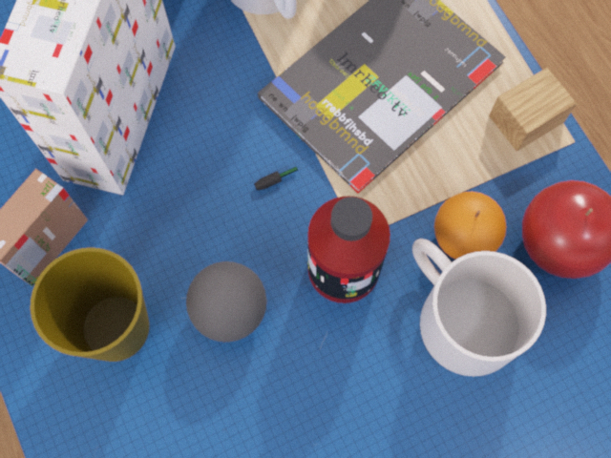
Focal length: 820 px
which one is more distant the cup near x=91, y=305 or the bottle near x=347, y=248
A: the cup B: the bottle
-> A
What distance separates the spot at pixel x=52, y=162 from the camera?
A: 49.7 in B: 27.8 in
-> B
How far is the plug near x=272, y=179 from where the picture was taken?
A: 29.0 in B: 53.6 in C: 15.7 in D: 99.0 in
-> A
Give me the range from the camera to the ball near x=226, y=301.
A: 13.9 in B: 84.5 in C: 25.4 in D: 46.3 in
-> C
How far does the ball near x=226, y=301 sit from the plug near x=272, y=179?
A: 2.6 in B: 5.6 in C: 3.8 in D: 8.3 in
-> B
